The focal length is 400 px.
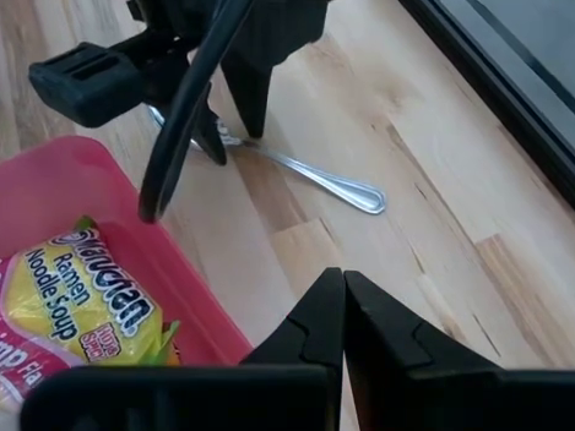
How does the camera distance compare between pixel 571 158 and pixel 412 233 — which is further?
pixel 571 158

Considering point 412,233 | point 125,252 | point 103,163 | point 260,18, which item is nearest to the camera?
point 260,18

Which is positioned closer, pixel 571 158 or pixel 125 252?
pixel 125 252

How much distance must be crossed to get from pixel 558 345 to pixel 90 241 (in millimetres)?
282

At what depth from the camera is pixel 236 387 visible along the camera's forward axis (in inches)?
1.35

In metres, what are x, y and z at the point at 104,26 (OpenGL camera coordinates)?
(-0.154, 0.161, -0.345)

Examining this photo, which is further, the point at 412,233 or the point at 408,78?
the point at 408,78

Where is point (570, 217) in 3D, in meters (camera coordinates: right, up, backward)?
(0.215, -0.001, -0.290)

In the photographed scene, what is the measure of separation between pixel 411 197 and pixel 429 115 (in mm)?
87

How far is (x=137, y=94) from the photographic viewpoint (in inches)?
7.56

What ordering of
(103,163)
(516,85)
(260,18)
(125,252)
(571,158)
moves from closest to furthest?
(260,18) → (103,163) → (125,252) → (571,158) → (516,85)

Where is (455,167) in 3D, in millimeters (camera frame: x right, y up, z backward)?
(131, 38, -305)

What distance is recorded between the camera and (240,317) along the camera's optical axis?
0.235m

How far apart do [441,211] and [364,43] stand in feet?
0.595

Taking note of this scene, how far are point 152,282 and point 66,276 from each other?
0.201ft

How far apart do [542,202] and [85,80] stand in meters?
0.311

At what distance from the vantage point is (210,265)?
249 mm

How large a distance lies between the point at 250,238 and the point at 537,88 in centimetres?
194.4

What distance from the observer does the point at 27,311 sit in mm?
169

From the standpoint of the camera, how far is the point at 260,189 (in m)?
0.279

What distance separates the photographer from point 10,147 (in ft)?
0.910

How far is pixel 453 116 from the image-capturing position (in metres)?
0.331

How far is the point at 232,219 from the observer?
10.45 inches
